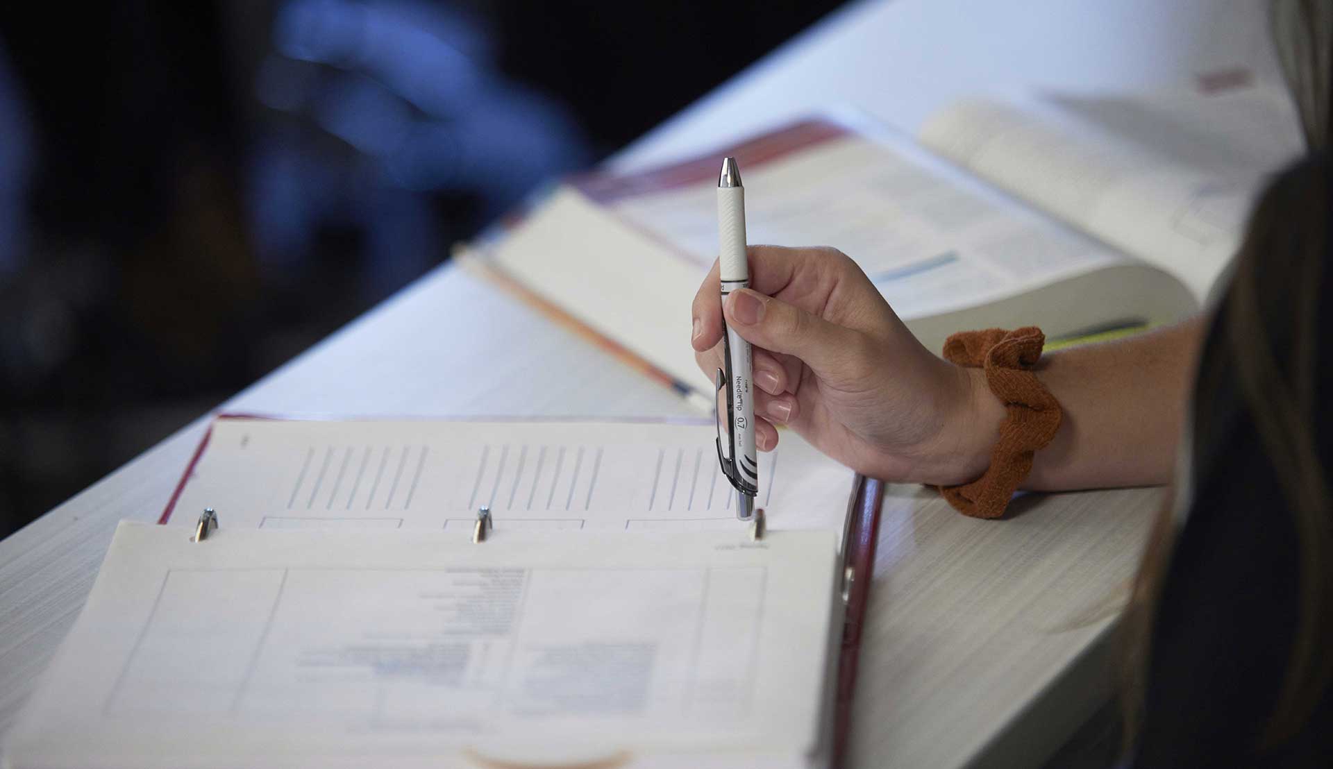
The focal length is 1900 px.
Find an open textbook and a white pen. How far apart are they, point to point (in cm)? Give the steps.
Open textbook: at (933, 217), depth ≈ 92.1 cm
White pen: at (736, 344), depth ≈ 74.3 cm
Offset across the image ≈ 12.1 cm
Depth offset = 92.1 - 74.3 = 17.8 cm
Total distance = √(offset across the image² + depth offset²) = √(12.1² + 17.8²) = 21.5 cm
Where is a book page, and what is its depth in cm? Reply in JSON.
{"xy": [496, 476], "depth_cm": 77.8}
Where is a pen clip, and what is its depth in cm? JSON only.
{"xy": [717, 424], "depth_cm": 75.2}
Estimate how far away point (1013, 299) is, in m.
0.84
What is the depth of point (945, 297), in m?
0.84
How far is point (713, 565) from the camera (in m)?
0.68
